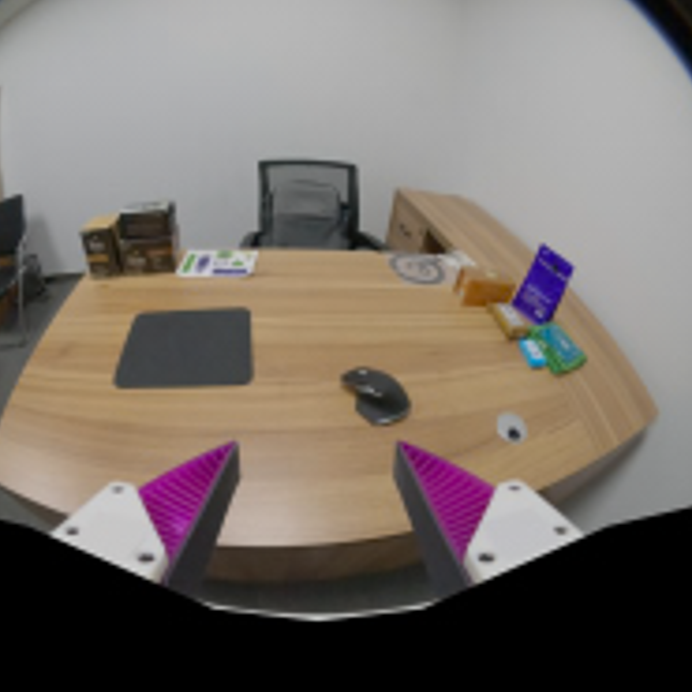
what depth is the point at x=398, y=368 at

60.1cm

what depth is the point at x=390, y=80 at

139.2cm

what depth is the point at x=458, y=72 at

137.5cm

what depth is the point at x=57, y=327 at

51.8cm

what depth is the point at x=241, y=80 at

125.5cm

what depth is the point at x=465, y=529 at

8.8cm

